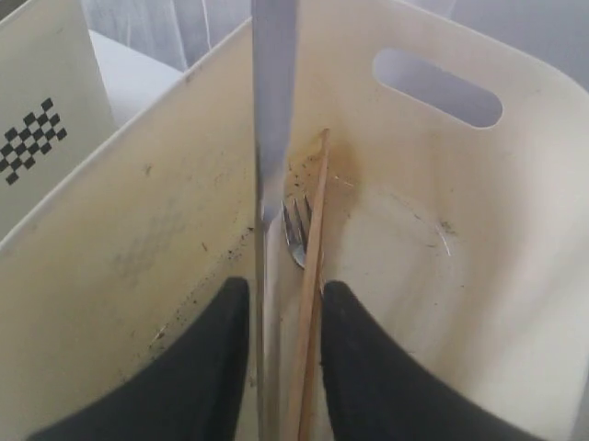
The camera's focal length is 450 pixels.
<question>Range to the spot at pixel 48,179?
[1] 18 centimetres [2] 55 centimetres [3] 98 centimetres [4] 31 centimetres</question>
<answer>4</answer>
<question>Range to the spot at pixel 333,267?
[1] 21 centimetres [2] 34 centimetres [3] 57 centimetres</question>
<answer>2</answer>
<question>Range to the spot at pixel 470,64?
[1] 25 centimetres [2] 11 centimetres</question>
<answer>1</answer>
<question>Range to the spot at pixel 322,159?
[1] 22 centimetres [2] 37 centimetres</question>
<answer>2</answer>
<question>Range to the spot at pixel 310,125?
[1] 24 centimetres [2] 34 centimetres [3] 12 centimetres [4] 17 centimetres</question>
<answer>2</answer>
